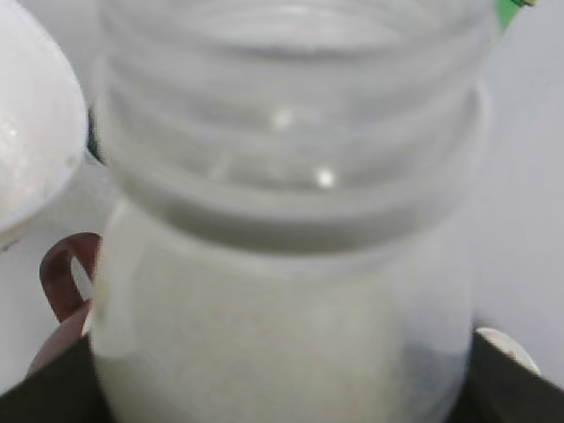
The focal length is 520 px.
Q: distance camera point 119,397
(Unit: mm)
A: The estimated depth of point 119,397 from the camera is 78 mm.
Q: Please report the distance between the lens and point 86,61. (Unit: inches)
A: Along the camera's viewing axis, point 86,61 is 13.0 in out.
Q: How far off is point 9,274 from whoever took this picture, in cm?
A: Relative to the camera, point 9,274 sits at a depth of 26.8 cm.
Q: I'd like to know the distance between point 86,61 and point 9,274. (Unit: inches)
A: The 3D distance between point 86,61 and point 9,274 comes to 5.5 in.
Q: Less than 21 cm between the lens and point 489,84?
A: nope
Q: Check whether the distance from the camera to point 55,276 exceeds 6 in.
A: yep
